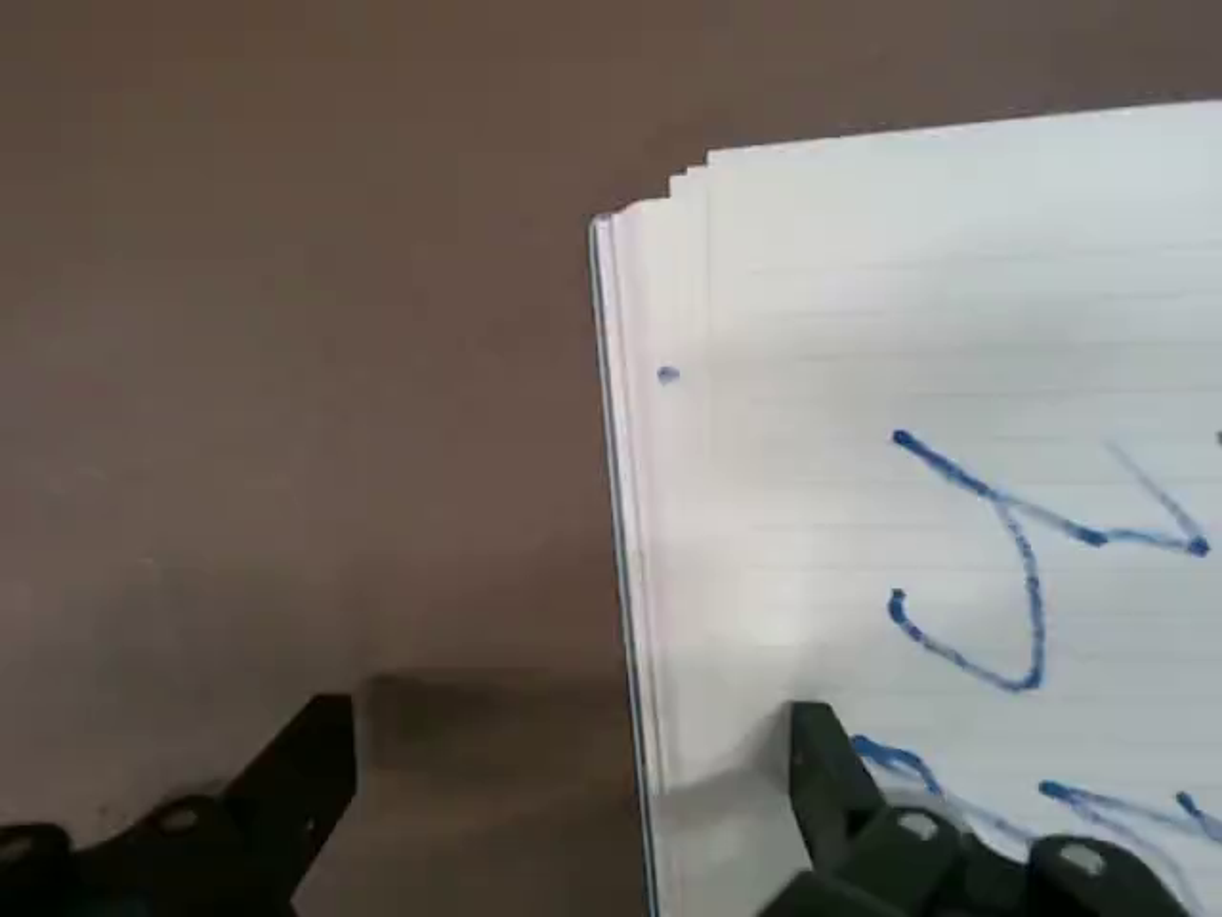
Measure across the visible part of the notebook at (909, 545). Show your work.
Real span ≈ 12.3 cm
Edges: (906, 133), (911, 790)
Span in the image = sqrt((911 - 906)^2 + (790 - 133)^2) = 657 px
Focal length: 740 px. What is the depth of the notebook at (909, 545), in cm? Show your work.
Distance = focal length * real span / span in the image = 740 * 12.3 / 657 = 13.9 cm
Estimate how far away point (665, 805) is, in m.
0.148
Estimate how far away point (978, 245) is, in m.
0.134
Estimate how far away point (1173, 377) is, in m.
0.132
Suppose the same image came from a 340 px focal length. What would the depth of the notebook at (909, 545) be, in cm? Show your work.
Distance = focal length * real span / span in the image = 340 * 12.3 / 657 = 6.4 cm
